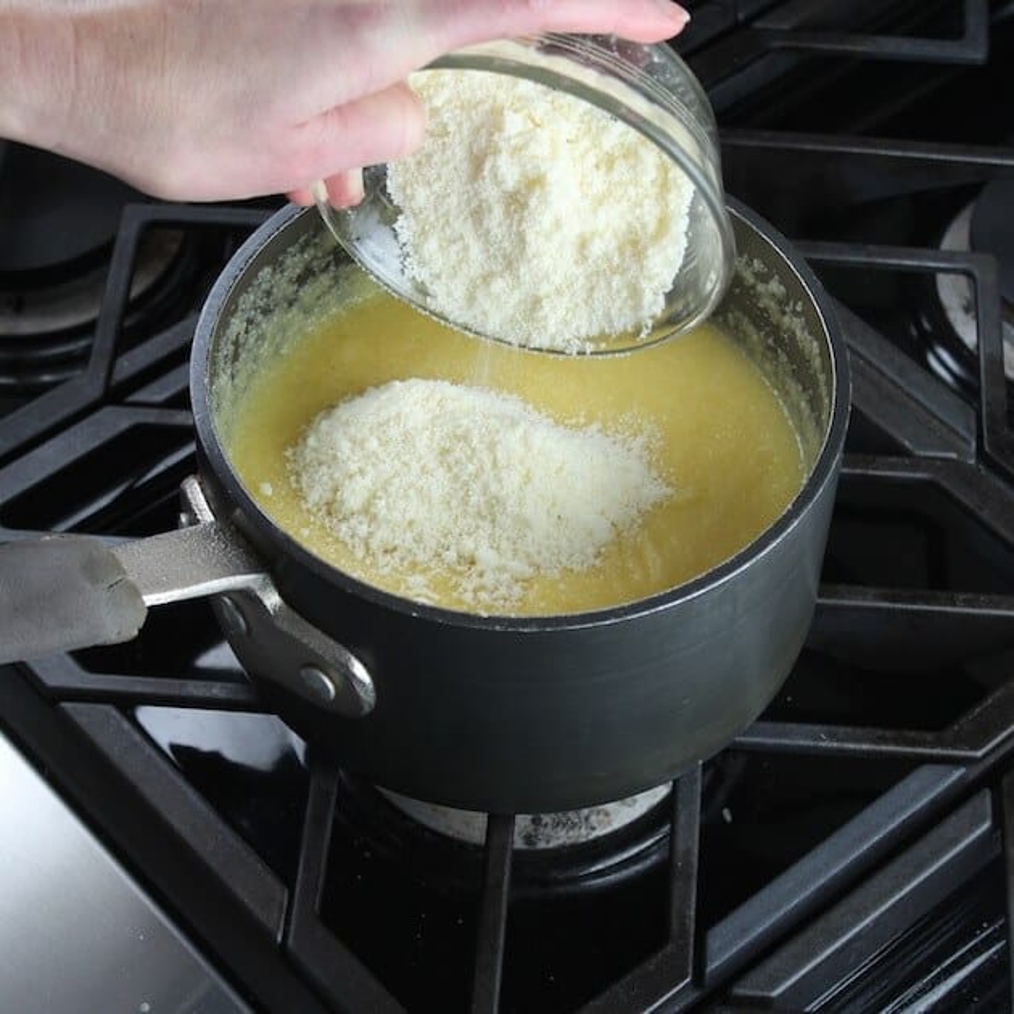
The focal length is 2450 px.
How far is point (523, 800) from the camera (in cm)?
62.2
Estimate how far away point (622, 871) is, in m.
0.67
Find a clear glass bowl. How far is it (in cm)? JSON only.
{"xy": [618, 95], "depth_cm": 57.5}
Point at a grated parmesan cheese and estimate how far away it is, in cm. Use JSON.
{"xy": [469, 486], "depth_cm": 66.2}
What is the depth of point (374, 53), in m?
0.57
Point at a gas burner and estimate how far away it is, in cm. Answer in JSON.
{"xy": [535, 845], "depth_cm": 66.9}
